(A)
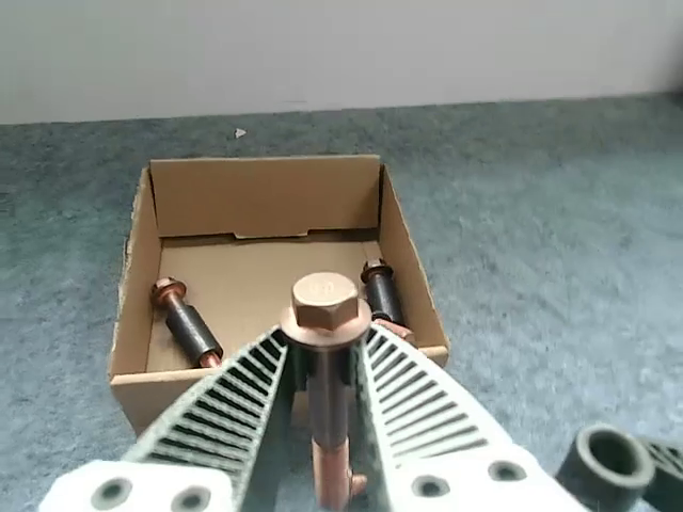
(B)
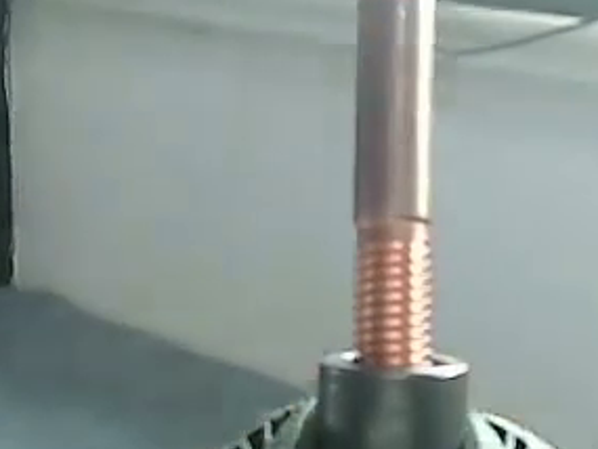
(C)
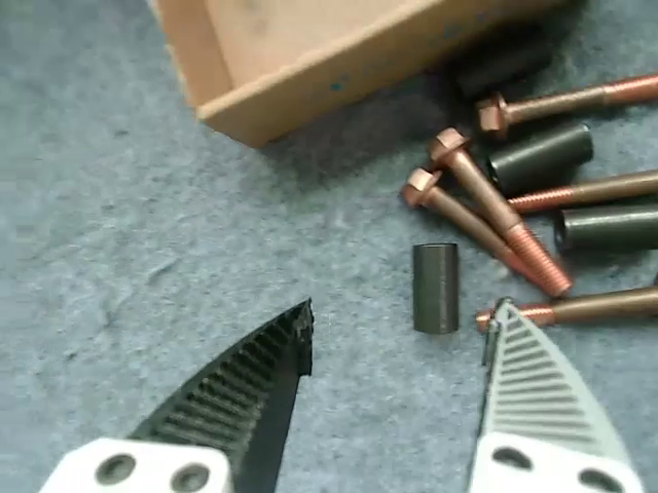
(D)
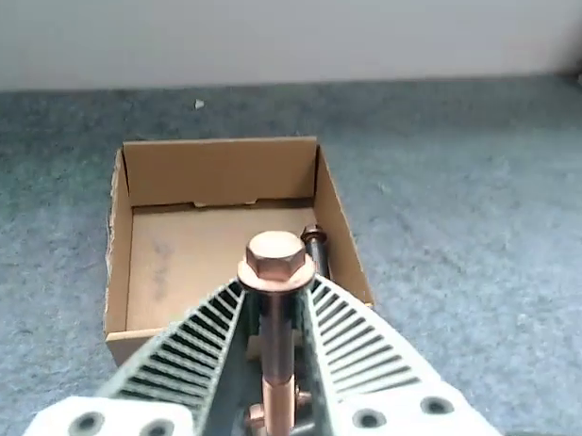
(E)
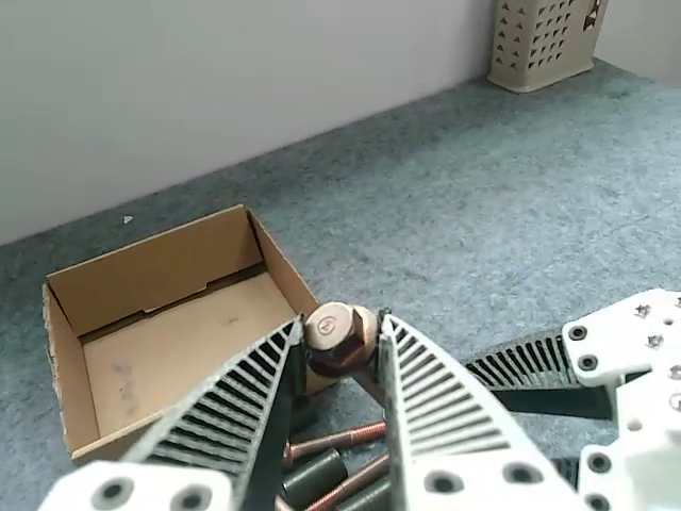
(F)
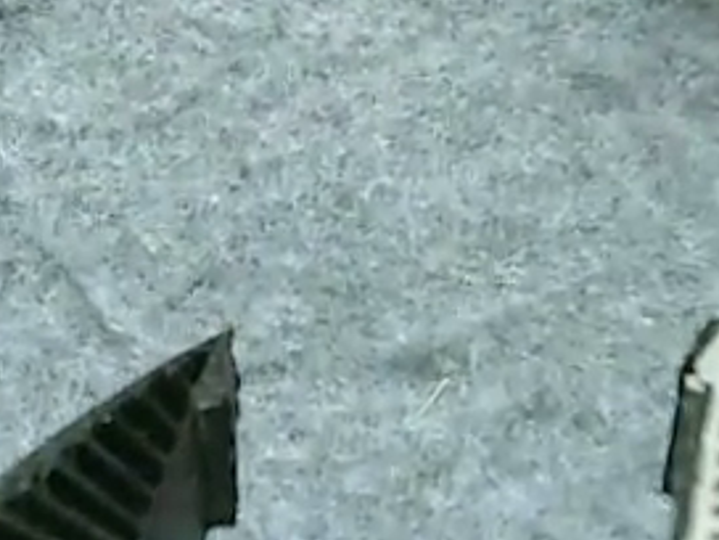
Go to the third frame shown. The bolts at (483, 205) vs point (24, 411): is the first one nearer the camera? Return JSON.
{"value": true}
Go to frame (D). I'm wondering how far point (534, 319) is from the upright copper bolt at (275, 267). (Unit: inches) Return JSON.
{"value_in": 11}
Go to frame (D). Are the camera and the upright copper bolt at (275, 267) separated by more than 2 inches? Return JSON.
{"value": true}
